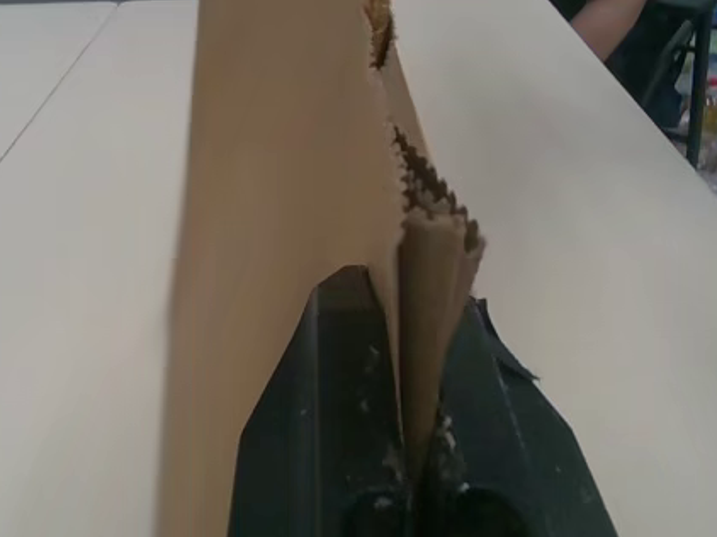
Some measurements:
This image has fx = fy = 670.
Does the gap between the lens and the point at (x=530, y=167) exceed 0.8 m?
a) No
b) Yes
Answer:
a
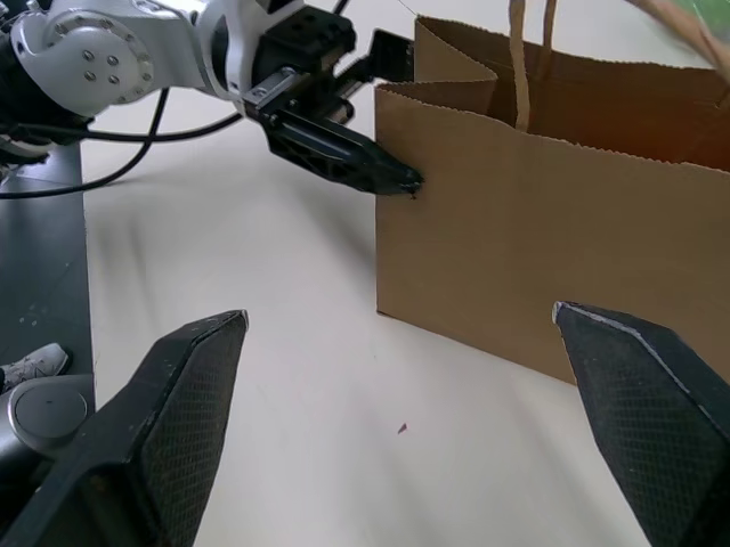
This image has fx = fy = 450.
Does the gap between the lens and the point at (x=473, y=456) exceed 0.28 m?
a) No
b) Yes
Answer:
a
